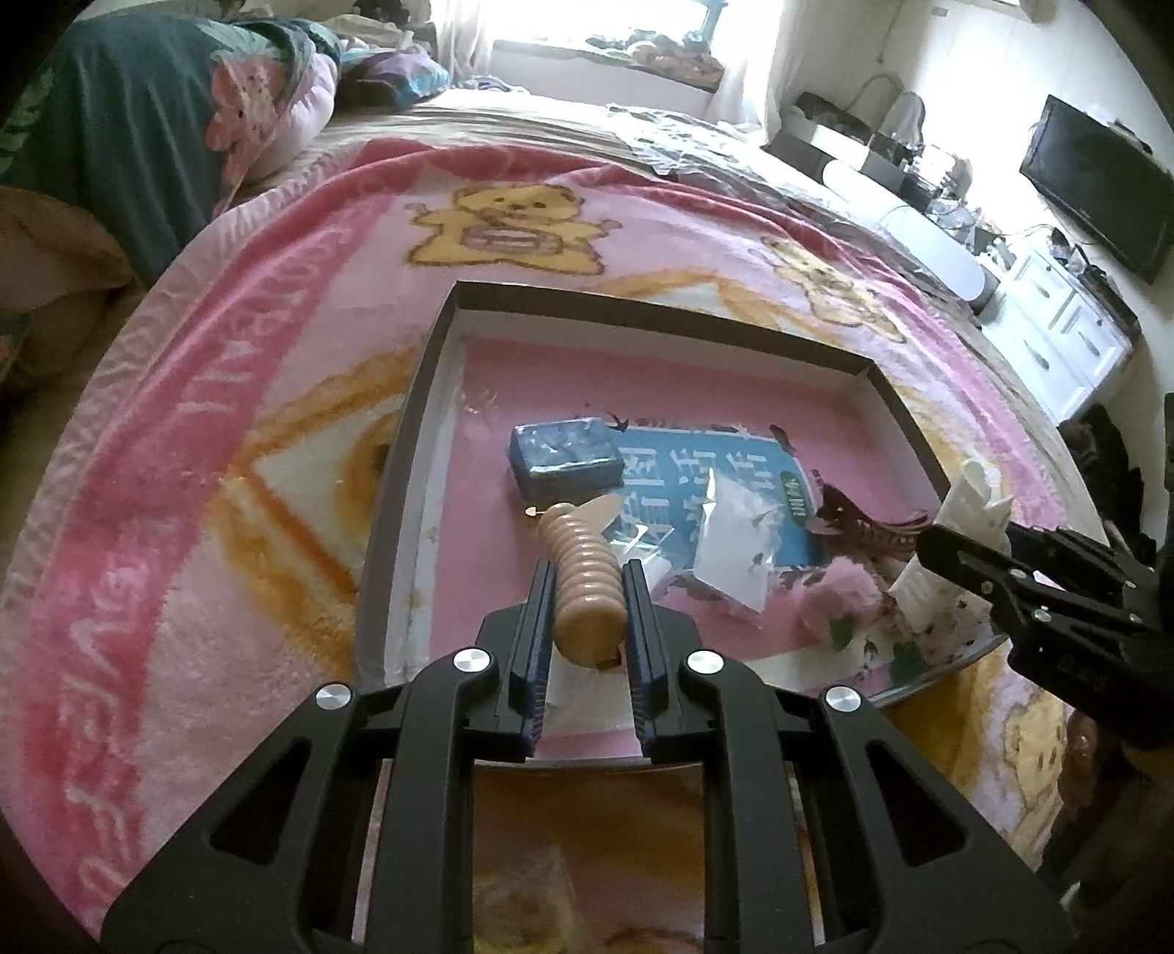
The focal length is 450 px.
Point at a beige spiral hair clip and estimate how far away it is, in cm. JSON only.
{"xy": [588, 594], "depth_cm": 10.4}
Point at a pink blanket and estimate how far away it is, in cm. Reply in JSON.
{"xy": [234, 365], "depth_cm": 20.8}
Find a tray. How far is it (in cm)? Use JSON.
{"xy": [507, 356], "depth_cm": 24.7}
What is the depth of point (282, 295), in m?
0.251
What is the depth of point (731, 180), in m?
0.619
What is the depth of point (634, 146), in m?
0.722
